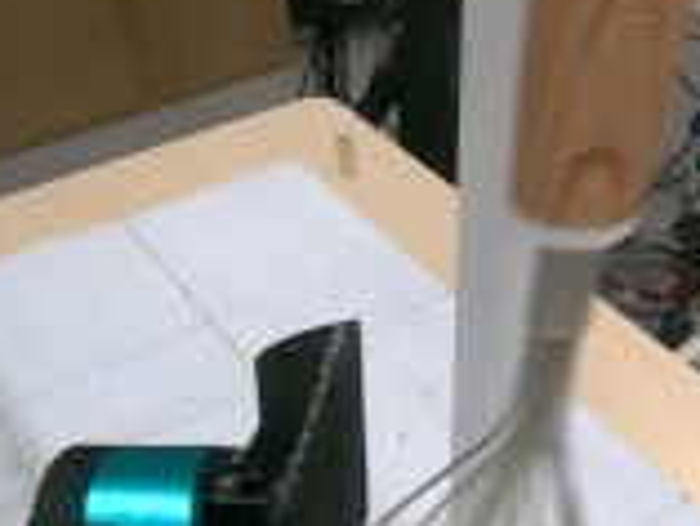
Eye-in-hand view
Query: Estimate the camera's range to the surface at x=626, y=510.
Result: 45.6 centimeters.
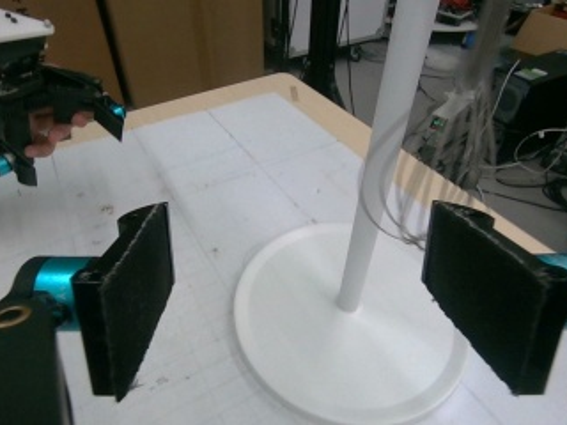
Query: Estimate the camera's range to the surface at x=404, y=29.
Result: 18.5 centimeters.
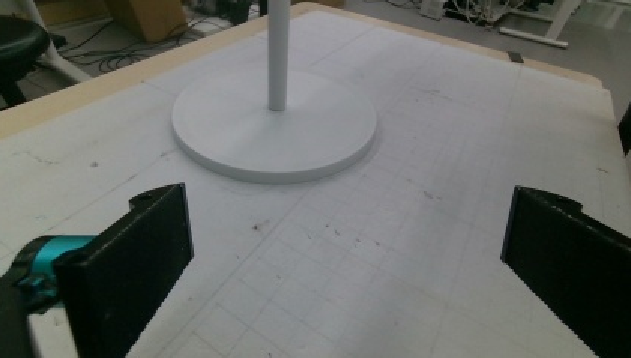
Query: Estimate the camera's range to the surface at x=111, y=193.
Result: 25.3 centimeters.
